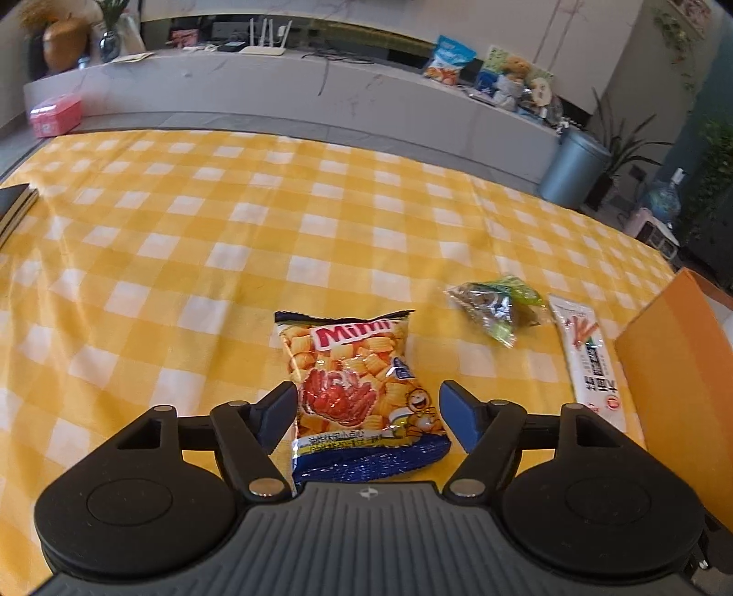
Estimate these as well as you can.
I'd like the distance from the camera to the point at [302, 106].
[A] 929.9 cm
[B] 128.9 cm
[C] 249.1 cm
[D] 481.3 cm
[B] 128.9 cm
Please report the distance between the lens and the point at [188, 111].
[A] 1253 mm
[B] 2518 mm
[A] 1253 mm
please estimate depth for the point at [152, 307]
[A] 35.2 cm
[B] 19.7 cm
[B] 19.7 cm
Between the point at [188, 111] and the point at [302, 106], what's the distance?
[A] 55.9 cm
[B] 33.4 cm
[A] 55.9 cm
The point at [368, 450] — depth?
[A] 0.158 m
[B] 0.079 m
[A] 0.158 m
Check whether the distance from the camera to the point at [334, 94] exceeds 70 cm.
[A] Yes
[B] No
[A] Yes
